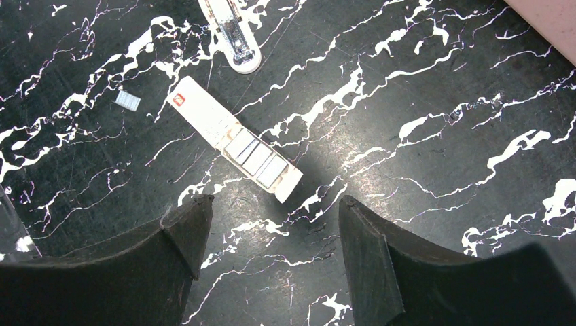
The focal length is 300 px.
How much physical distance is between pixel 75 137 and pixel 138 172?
0.066 meters

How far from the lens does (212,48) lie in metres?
0.249

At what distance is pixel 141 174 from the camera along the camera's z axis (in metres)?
0.256

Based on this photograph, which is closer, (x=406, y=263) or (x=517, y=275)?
(x=517, y=275)

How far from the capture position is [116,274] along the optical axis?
2.63 inches

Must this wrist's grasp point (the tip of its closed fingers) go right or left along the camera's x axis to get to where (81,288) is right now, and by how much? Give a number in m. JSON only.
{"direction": "left", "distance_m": 0.032}

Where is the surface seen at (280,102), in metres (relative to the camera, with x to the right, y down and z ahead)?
(-0.006, -0.052, 0.245)

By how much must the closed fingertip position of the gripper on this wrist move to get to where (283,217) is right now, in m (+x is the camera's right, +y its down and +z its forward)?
(0.004, 0.026, 0.098)

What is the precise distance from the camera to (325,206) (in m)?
0.244

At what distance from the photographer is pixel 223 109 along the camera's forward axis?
0.232 m

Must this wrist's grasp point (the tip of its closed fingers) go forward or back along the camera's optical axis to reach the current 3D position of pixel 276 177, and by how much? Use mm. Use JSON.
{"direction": "forward", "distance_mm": 87}

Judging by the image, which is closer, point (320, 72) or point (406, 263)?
point (406, 263)

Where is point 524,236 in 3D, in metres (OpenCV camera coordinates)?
(0.187, 0.056, 0.231)

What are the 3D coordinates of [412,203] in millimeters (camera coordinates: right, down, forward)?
(101, 30, 238)

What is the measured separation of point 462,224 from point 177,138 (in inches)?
9.69

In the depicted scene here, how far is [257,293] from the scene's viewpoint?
25.0cm

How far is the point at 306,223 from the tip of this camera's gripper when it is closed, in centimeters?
10.3

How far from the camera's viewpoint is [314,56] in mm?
242

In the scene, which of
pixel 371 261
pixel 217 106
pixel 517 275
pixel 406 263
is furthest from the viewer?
pixel 217 106

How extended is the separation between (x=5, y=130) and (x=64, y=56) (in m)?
0.089

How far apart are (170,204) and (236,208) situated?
59 mm

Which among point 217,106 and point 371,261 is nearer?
point 371,261

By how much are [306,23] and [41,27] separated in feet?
0.776

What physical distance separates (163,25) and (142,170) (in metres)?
0.126

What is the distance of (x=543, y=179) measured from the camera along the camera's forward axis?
22.9cm

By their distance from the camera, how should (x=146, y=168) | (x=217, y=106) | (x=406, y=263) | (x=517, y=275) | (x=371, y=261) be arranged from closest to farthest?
(x=517, y=275)
(x=406, y=263)
(x=371, y=261)
(x=217, y=106)
(x=146, y=168)

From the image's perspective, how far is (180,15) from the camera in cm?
25.0
